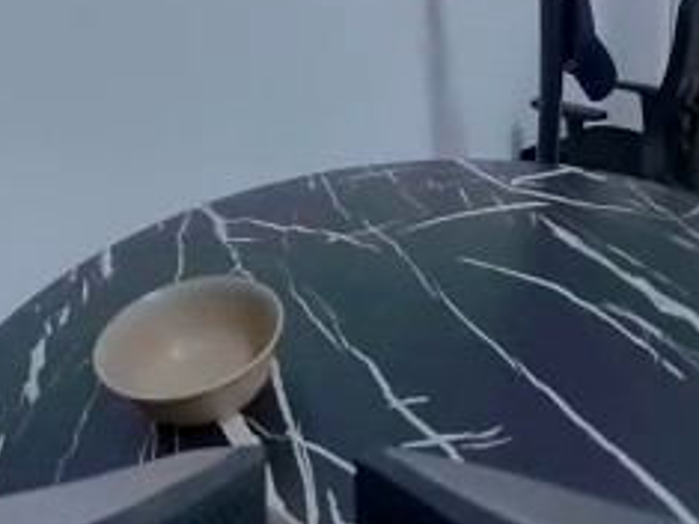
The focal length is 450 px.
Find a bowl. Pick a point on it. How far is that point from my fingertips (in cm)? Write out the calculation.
Where the fingertips would meet: at (285, 447), depth ≈ 10.7 cm
Bowl: at (188, 352), depth ≈ 30.0 cm
Forward = object depth - fingertip depth = 30.0 - 10.7 = 19.3 cm
Right of the fingertips ≈ -7.9 cm
Down from the fingertips ≈ 2.8 cm
Straight-line distance = √(forward² + right² + down²) = √(19.3² + (-7.9)² + 2.8²) = 21.0 cm
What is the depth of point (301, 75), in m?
0.881
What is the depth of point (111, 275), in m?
0.444
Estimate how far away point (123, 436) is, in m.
0.249
